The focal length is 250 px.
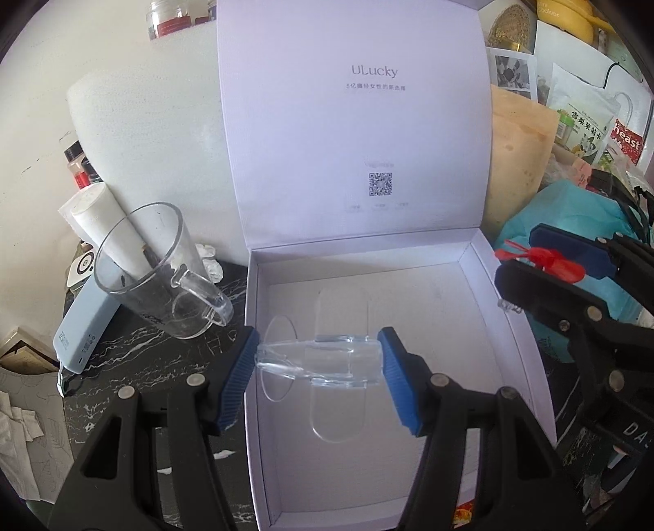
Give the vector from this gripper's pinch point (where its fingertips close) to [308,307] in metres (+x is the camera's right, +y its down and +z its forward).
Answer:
(-0.009, 0.007, 0.101)

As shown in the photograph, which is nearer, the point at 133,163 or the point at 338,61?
the point at 338,61

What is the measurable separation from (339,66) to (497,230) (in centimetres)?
22.9

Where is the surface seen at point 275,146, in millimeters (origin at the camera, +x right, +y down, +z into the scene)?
(-31, -84, 166)

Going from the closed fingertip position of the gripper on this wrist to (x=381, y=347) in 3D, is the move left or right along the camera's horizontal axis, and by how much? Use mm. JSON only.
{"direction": "right", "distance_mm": 29}

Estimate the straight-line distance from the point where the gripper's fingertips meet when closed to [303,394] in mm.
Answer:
92

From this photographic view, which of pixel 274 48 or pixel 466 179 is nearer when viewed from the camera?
pixel 274 48

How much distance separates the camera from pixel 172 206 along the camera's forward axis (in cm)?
16.9

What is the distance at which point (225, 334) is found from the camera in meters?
0.222

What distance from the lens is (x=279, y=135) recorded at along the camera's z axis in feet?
0.531

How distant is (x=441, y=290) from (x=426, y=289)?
0.016 m

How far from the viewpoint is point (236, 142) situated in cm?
16.1

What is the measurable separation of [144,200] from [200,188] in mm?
67

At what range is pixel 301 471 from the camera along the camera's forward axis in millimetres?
145

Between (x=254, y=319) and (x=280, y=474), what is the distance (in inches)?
5.17

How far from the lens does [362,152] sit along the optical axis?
6.77 inches

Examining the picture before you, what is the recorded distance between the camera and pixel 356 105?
0.153m

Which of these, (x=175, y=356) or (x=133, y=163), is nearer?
(x=133, y=163)

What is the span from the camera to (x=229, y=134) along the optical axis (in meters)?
0.158

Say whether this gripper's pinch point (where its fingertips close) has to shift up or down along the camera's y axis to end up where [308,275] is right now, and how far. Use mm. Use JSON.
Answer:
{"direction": "up", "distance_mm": 22}

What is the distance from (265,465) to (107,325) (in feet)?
0.831

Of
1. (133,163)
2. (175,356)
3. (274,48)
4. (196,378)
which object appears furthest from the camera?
(175,356)

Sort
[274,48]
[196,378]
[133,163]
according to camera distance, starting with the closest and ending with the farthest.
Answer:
1. [196,378]
2. [274,48]
3. [133,163]

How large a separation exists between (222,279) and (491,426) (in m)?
0.260

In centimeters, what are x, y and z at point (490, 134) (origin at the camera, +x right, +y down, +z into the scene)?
(15.4, -11.4, 16.4)

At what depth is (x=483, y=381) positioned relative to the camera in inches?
6.94

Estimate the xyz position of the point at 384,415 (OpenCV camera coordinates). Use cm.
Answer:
(5.4, 12.4, 17.1)
